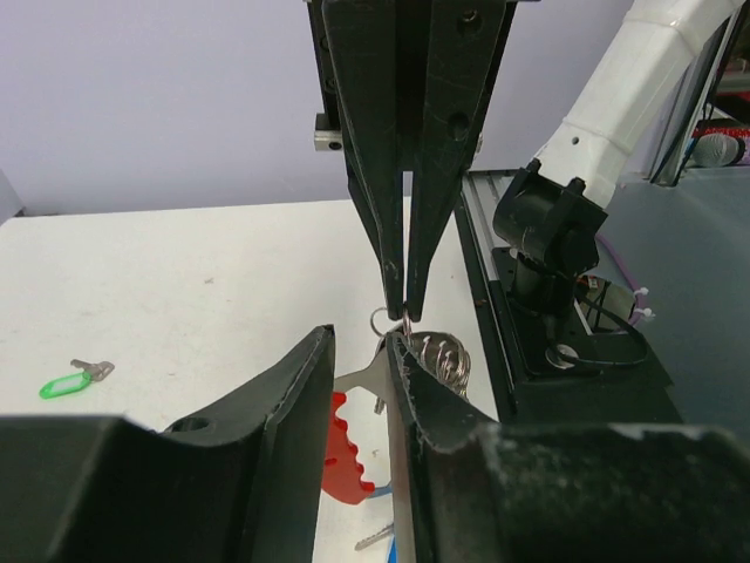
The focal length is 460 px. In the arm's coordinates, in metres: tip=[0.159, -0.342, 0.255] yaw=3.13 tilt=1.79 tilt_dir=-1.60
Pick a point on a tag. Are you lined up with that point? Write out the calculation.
Tag: pixel (72, 384)
Where the gripper would land if lowered straight down: below the picture
Gap right in the picture ≈ -0.316 m
Gap up in the picture ≈ 0.187 m
Picture right, in the arm's axes = (cos(yaw), sin(yaw)) = (cos(3.13), sin(3.13)) = (-1.000, 0.012)
Picture up, in the arm's axes = (-sin(yaw), cos(yaw)) = (-0.012, -1.000)
Move = gap right * picture right + gap up * picture up = -0.316 * (-1.000, 0.012) + 0.187 * (-0.012, -1.000) = (0.314, -0.191) m
New position = tip + move = (0.159, -0.342) + (0.314, -0.191) = (0.473, -0.533) m
Distance to move = sqrt(0.314^2 + (-0.191)^2) = 0.368 m
Lined up (within 0.02 m)? 0.368 >= 0.02, so no
